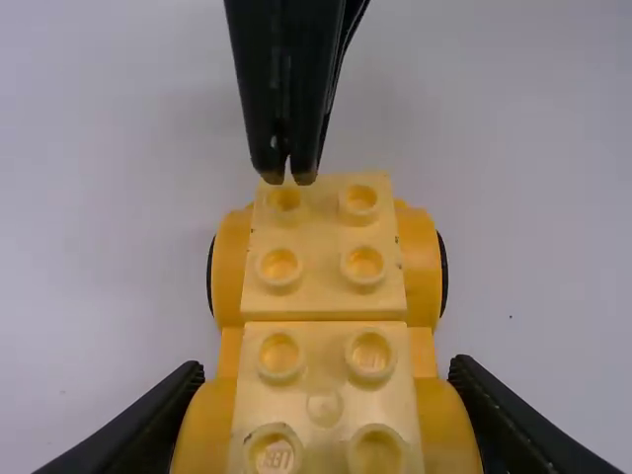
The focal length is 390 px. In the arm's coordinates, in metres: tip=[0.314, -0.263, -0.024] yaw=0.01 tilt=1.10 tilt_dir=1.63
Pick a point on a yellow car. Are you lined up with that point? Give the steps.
Yellow car: at (325, 248)
Going straight down, the gripper lands at: (326, 380)
Offset right in the picture: about 0.003 m
Offset up in the picture: about 0.018 m
Picture right, in the arm's axes = (cos(yaw), sin(yaw)) = (cos(0.01), sin(0.01)) = (1.000, 0.010)
Picture up, in the arm's axes = (-sin(yaw), cos(yaw)) = (-0.010, 1.000)
Move = offset right * picture right + offset up * picture up = 0.003 * (1.000, 0.010) + 0.018 * (-0.010, 1.000) = (0.003, 0.018) m
New position = tip + move = (0.314, -0.263) + (0.003, 0.018) = (0.317, -0.245) m
Distance to move = sqrt(0.003^2 + 0.018^2) = 0.018 m
Lined up (within 0.02 m)? 0.018 < 0.02, so yes
